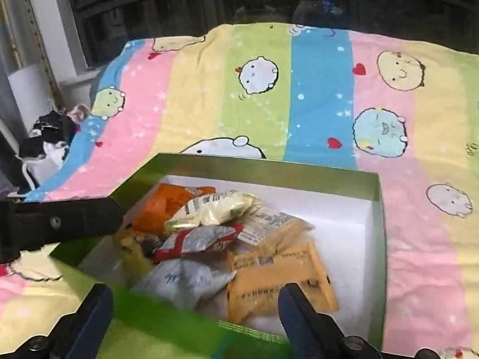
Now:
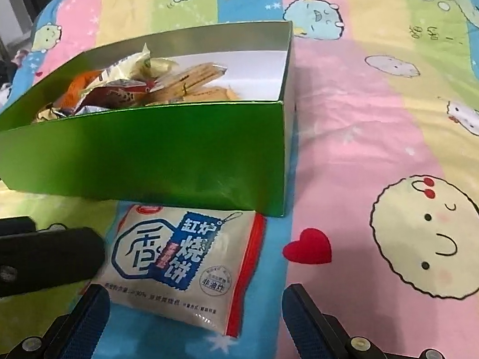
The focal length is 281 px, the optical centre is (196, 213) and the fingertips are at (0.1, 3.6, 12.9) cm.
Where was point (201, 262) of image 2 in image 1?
out of view
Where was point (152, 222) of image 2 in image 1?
out of view
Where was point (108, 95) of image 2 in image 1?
[200, 242]
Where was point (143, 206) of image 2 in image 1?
out of view
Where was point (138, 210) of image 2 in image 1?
out of view
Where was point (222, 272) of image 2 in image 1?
out of view
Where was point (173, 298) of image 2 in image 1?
out of view
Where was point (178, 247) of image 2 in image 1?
out of view
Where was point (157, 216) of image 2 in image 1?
out of view
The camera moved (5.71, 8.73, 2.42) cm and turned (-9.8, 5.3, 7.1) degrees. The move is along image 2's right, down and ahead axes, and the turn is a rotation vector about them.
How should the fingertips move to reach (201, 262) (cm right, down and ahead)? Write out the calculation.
In image 1: out of view, so can't triangulate
Depth ≈ 13.5 cm
Right of the camera = (x - centre x) × depth / focal length = (201 - 196) × 13.5 / 281 = 0.2 cm
Down from the camera = (y - centre y) × depth / focal length = (262 - 213) × 13.5 / 281 = 2.4 cm
Offset = (right, down, depth) - fingertips = (0.2, 2.4, 13.5) - (0.1, 3.6, 12.9) = (0.1, -1.2, 0.6) cm
Between the fingers? maybe
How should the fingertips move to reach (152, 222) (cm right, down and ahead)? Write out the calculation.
In image 1: out of view, so can't triangulate
Depth ≈ 16.3 cm
Right of the camera = (x - centre x) × depth / focal length = (152 - 196) × 16.3 / 281 = -2.6 cm
Down from the camera = (y - centre y) × depth / focal length = (222 - 213) × 16.3 / 281 = 0.5 cm
Offset = (right, down, depth) - fingertips = (-2.6, 0.5, 16.3) - (0.1, 3.6, 12.9) = (-2.7, -3.1, 3.4) cm
Between the fingers? no
